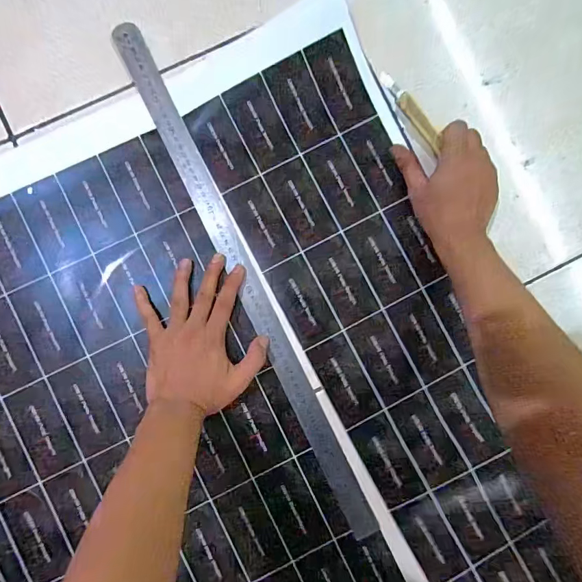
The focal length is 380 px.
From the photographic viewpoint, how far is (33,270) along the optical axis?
41.7 cm

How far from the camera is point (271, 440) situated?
422 mm

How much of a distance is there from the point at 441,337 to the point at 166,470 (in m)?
0.31

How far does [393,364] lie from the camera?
0.43 m

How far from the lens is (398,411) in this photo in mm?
427

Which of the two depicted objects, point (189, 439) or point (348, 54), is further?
point (348, 54)

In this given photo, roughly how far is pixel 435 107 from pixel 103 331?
0.47 m

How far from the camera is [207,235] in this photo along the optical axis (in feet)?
1.40

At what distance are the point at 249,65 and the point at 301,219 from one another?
0.591ft

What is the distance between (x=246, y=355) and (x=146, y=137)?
10.57 inches

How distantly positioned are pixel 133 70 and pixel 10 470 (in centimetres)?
45.6

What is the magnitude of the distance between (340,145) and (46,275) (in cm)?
35.7

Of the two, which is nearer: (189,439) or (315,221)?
(189,439)

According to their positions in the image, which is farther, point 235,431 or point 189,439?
point 235,431

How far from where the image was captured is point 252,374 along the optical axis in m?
0.40

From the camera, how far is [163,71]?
437 millimetres

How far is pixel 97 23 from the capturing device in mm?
439

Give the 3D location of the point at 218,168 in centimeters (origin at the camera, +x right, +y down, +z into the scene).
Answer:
(-8.2, -13.8, 43.1)

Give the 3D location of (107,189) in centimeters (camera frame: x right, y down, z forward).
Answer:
(-20.4, -11.3, 42.7)

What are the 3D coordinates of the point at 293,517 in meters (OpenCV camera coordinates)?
(0.003, 0.247, 0.417)

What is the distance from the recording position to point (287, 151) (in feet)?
1.43
